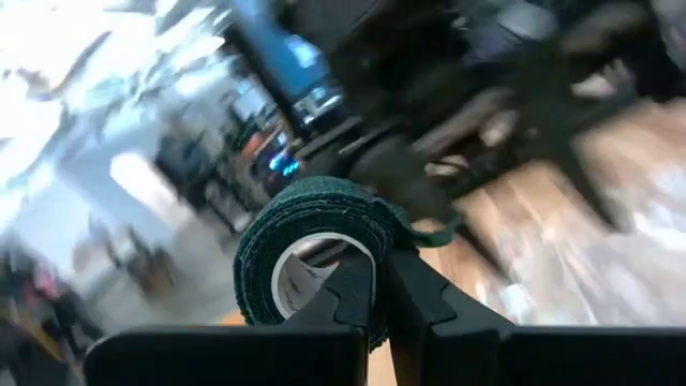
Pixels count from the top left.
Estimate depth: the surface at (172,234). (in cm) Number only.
433.4
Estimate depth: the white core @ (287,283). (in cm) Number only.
10.8
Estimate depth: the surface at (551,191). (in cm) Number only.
47.8
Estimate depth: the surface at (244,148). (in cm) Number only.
433.2
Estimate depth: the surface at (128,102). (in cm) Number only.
396.4
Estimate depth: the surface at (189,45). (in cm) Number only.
401.8
